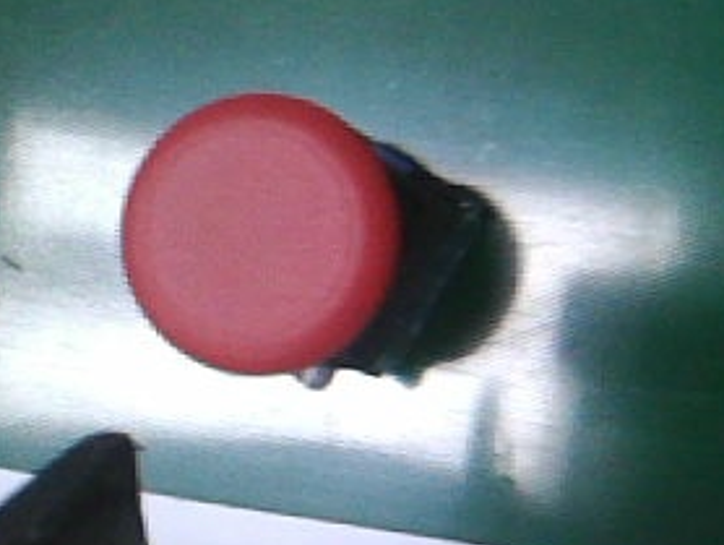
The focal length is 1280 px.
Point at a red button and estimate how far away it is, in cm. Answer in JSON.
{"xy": [259, 209], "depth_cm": 14.6}
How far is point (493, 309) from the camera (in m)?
0.240
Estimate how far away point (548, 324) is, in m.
0.239
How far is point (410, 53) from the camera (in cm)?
24.7
